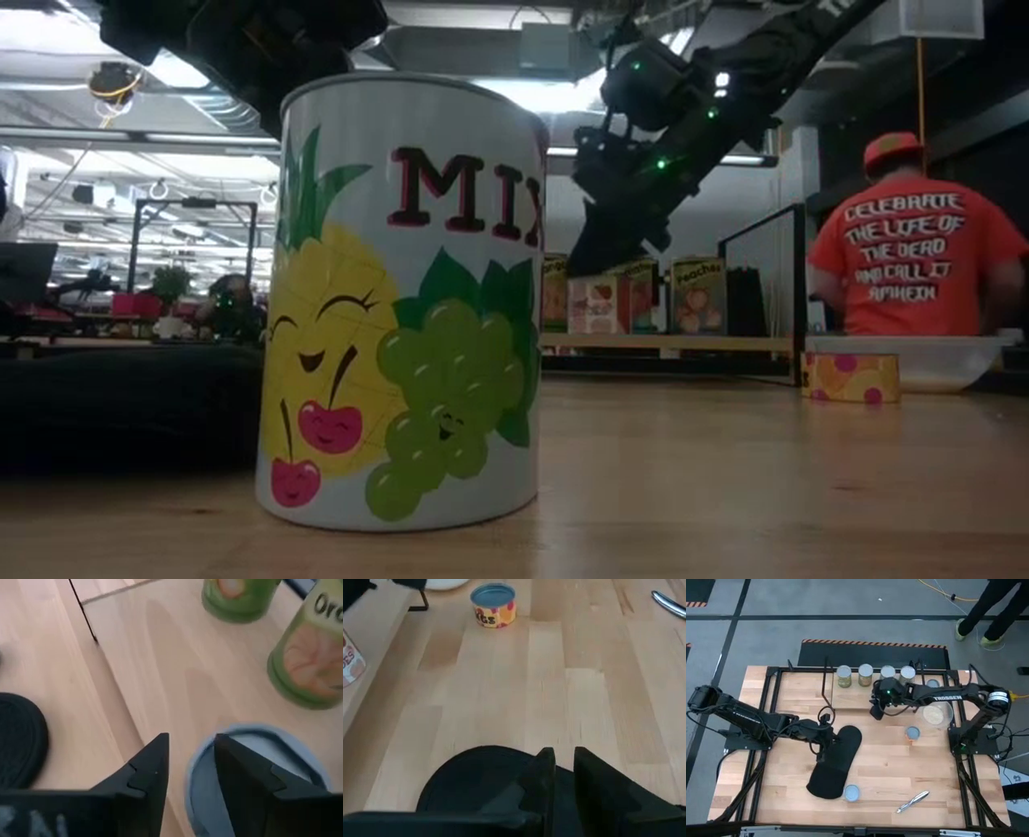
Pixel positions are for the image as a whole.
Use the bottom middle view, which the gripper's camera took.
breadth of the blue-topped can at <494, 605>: 57 mm
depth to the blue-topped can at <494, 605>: 367 mm
